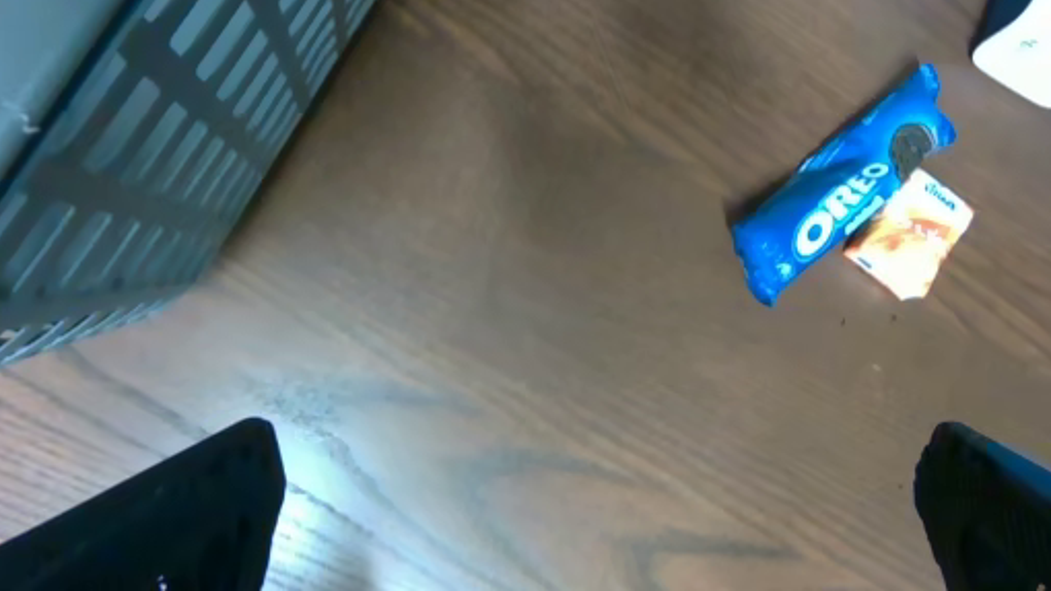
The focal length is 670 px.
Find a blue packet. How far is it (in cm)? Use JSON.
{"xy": [850, 178], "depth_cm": 41.2}
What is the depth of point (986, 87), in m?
0.490
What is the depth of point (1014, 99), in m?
0.495
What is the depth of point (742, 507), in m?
0.407
